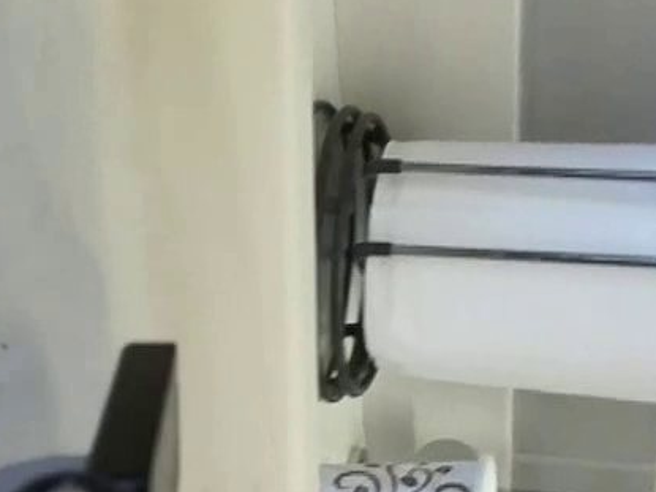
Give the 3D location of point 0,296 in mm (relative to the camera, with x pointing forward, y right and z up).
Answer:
(180, -52, -8)

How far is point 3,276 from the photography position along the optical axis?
0.180m

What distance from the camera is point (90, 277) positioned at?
184mm

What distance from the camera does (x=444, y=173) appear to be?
561 mm

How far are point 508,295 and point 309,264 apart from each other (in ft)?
0.871

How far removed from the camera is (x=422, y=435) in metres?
0.806

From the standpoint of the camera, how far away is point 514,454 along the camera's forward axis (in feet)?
2.678

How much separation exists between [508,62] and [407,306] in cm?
17.4

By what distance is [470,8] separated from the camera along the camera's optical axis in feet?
2.114

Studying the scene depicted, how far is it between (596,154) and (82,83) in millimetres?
421

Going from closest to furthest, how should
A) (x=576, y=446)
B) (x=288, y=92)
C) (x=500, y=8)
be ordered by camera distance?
(x=288, y=92) < (x=500, y=8) < (x=576, y=446)

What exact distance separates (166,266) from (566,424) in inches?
25.04

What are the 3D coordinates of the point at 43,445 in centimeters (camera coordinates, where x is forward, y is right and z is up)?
(18.9, -4.7, -3.3)

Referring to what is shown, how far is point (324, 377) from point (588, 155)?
16.7cm

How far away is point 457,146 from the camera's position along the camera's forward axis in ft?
1.932

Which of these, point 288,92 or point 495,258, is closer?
point 288,92

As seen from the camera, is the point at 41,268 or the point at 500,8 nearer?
the point at 41,268

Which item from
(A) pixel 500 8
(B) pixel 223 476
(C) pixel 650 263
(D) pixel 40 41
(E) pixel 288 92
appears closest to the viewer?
(D) pixel 40 41

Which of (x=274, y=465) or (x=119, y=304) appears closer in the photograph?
(x=119, y=304)

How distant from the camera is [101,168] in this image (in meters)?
0.180

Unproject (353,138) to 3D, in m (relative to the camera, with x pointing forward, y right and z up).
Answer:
(0.579, 0.012, 0.053)

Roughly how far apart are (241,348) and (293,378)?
0.043m

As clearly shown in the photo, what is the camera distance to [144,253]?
0.190 meters
